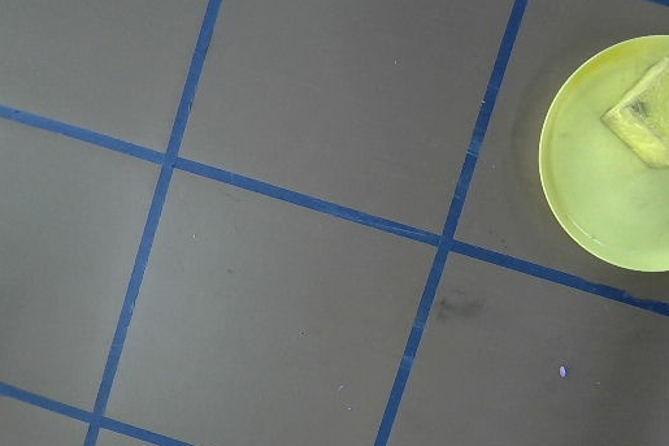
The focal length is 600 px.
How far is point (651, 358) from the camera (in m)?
0.507
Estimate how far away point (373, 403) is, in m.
0.523
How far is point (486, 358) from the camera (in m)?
0.515
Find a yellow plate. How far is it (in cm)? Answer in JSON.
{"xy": [642, 217], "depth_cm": 49.4}
